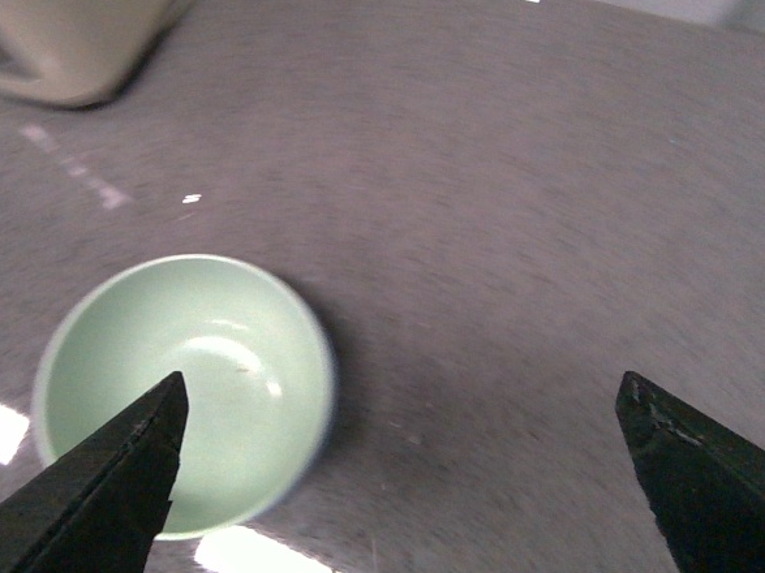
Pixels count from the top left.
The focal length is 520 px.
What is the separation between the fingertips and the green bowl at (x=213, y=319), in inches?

8.6 in

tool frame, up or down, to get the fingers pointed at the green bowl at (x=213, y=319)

down

